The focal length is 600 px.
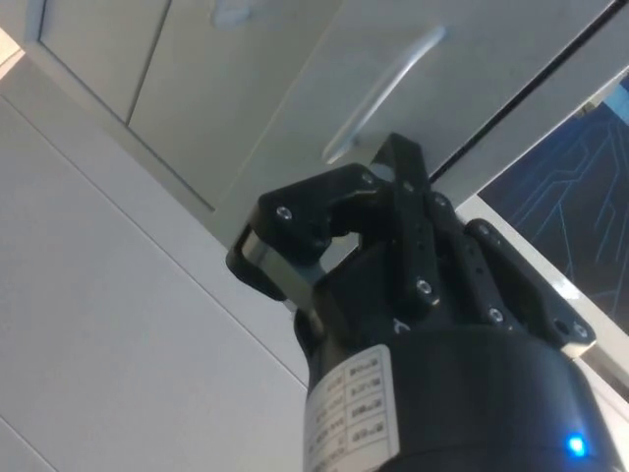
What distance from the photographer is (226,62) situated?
0.981 ft

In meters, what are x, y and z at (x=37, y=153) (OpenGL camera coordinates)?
(-0.513, 0.171, -1.106)

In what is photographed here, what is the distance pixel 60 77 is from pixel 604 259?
2387 mm

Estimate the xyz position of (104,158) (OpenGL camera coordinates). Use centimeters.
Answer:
(-39.5, 16.4, -111.7)

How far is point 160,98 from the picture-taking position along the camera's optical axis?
342 mm

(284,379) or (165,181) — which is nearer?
(165,181)

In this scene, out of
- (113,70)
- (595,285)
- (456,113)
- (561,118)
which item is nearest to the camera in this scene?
(561,118)

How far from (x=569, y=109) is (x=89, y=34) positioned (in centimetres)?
26.6

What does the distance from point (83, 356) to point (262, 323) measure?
0.324m

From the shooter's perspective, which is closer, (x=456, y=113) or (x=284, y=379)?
(x=456, y=113)

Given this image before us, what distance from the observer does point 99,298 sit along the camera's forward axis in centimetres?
109.2

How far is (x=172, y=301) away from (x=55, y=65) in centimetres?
76.5

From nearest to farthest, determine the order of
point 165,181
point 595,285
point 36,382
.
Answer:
point 165,181 → point 36,382 → point 595,285

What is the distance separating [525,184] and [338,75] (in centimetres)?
229.7

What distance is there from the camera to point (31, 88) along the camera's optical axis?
1.115 m

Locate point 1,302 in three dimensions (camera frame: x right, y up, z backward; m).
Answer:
(-0.561, -0.098, -1.072)

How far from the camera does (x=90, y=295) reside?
109.0 cm

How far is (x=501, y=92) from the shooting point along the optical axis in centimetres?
23.1

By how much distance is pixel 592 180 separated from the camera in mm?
2419

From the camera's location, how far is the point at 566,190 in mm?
2406

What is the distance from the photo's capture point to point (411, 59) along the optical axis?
0.237 meters

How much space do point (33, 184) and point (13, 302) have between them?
21.6cm

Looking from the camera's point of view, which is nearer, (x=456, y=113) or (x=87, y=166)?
(x=456, y=113)
